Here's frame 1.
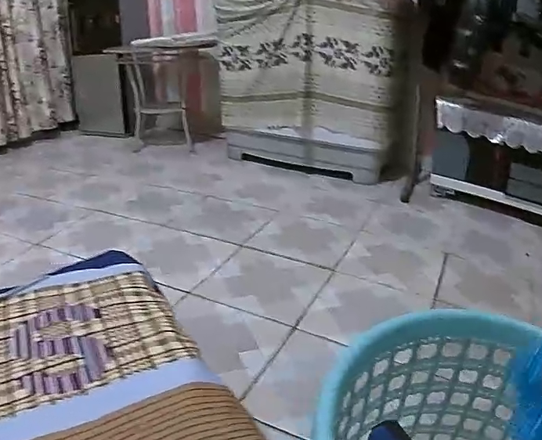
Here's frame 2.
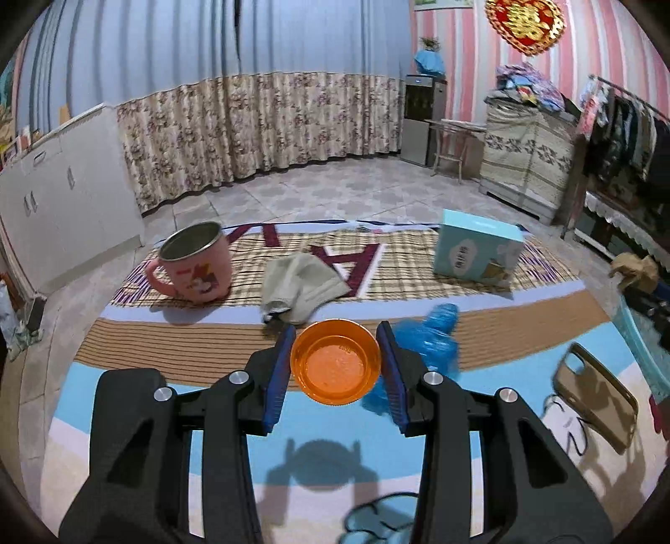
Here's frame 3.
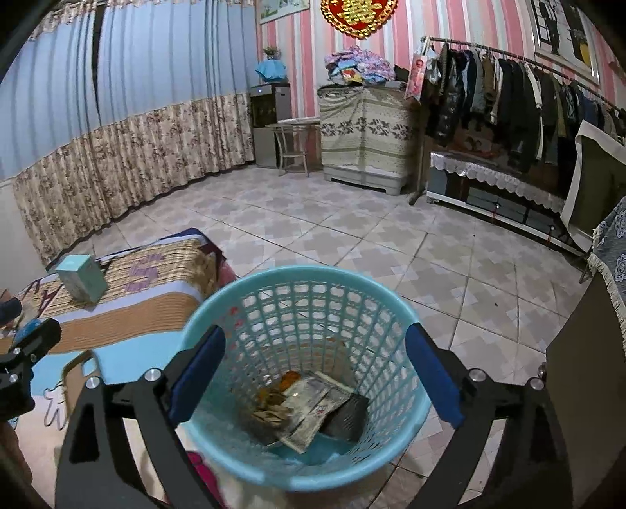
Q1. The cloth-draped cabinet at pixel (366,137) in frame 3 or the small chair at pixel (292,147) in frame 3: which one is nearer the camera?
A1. the cloth-draped cabinet

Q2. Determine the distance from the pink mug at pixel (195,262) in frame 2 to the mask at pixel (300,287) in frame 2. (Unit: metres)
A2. 0.10 metres

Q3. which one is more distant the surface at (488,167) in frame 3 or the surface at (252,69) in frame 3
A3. the surface at (252,69) in frame 3

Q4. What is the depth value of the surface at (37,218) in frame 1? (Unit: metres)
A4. 1.64 metres

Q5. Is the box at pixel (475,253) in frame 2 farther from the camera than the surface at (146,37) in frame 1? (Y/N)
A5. N

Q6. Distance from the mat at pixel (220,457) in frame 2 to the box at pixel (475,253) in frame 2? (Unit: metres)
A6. 0.30 metres

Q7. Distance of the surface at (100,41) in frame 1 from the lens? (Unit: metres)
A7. 2.51 metres

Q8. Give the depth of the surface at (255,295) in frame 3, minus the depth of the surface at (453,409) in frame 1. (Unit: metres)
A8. -0.08 metres

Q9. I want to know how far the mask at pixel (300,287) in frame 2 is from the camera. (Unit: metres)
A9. 0.25 metres

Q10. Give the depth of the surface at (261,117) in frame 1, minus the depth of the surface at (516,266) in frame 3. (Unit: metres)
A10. 1.07 metres

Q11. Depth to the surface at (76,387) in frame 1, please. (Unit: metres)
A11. 0.28 metres

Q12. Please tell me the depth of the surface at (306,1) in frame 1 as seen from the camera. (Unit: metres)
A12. 1.81 metres

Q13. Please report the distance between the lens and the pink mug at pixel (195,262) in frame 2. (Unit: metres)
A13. 0.22 metres

